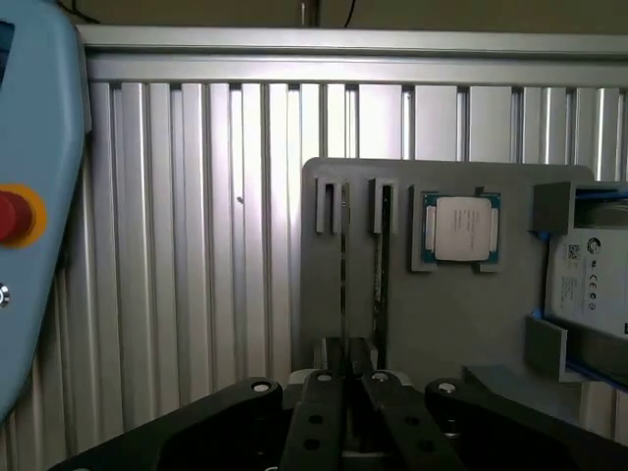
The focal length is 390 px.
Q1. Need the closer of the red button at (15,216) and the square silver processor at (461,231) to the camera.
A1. the red button

